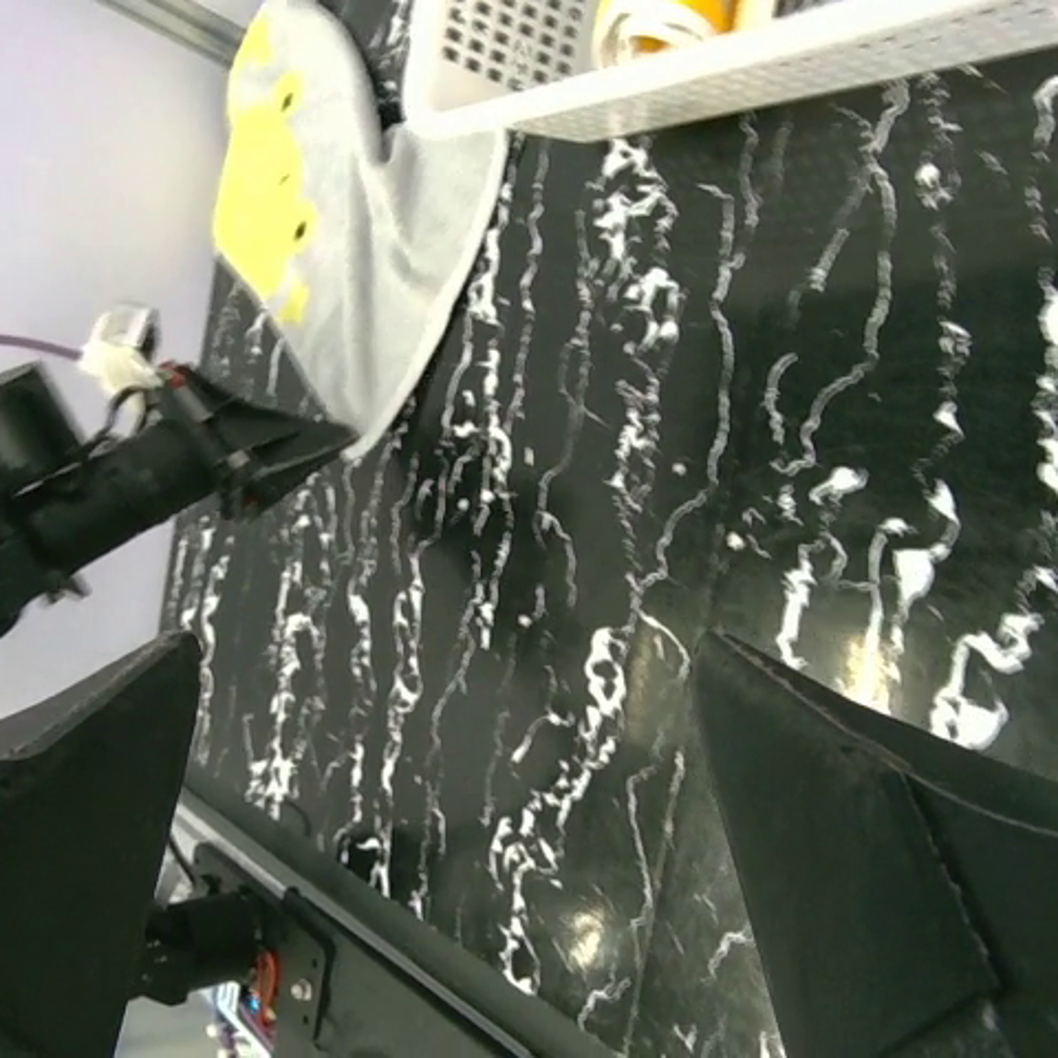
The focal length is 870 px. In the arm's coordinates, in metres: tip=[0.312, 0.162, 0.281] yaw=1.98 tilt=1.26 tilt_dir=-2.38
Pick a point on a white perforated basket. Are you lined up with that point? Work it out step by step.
White perforated basket: at (492, 65)
Spot straight below the gripper: (963, 695)
Error right in the picture ~ -0.161 m
Error up in the picture ~ 0.341 m
Picture right, in the arm's axes = (cos(yaw), sin(yaw)) = (cos(1.98), sin(1.98)) = (-0.398, 0.917)
Picture up, in the arm's axes = (-sin(yaw), cos(yaw)) = (-0.917, -0.398)
Move = error right * picture right + error up * picture up = -0.161 * (-0.398, 0.917) + 0.341 * (-0.917, -0.398) = (-0.249, -0.283) m
Goal = tip + move = (0.312, 0.162) + (-0.249, -0.283) = (0.063, -0.121) m
Length of the move = sqrt((-0.249)**2 + (-0.283)**2) = 0.377 m
Lined up (within 0.02 m)? 0.377 >= 0.02, so no
